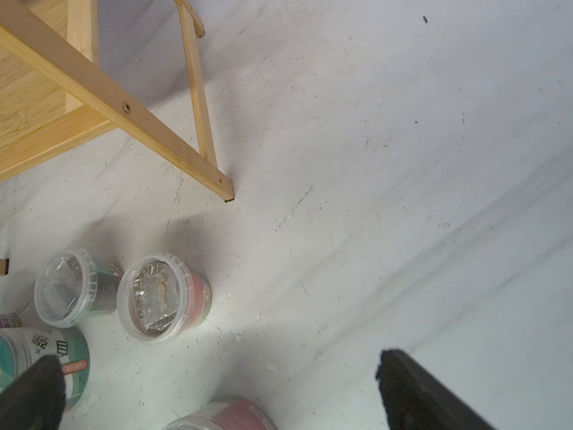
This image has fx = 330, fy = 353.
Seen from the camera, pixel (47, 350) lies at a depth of thirty centimetres.
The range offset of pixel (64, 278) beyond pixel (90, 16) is ten centimetres.
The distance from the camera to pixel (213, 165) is thirty centimetres.
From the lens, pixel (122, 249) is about thirty-six centimetres away.
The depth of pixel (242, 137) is thirty-six centimetres.
